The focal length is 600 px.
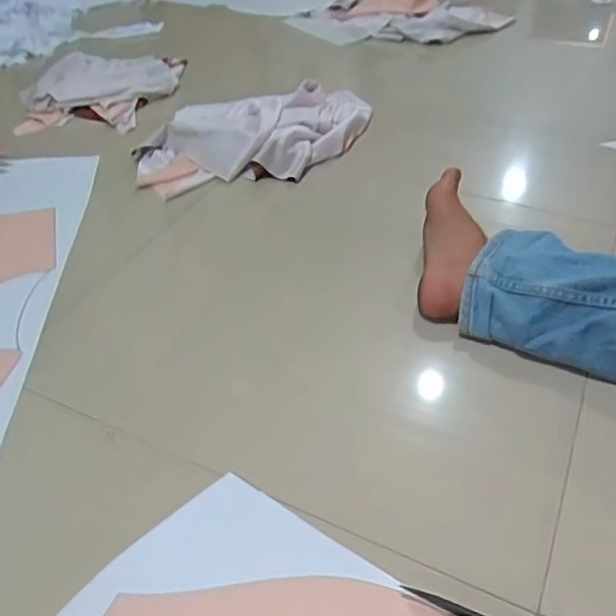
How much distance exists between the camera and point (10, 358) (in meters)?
0.71

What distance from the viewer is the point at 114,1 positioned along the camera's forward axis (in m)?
2.02

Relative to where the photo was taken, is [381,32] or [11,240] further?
[381,32]

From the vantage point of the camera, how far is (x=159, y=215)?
95.1 cm

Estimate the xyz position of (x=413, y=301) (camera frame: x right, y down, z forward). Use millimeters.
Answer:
(130, -8, 741)

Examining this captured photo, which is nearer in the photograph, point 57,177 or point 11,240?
point 11,240

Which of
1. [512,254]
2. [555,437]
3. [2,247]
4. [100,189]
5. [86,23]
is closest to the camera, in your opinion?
[555,437]

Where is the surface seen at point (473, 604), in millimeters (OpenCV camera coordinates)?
(131, 235, 480)

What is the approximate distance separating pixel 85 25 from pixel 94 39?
13.96 inches

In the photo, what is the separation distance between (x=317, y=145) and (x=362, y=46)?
735mm

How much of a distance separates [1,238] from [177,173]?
293mm

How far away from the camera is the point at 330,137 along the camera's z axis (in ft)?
3.47

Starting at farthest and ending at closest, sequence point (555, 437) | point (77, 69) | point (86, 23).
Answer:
1. point (86, 23)
2. point (77, 69)
3. point (555, 437)

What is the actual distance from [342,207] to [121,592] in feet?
2.25

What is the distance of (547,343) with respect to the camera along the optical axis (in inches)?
25.69

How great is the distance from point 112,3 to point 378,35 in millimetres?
993

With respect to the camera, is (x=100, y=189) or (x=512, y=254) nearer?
(x=512, y=254)

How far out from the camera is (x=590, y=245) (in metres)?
0.93

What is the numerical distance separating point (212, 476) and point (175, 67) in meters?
1.12

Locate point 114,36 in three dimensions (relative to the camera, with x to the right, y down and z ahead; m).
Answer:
(-0.539, -0.754, 1.680)

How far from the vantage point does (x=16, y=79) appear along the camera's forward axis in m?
1.42

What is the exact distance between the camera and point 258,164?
98.2 cm

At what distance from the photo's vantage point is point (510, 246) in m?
0.71
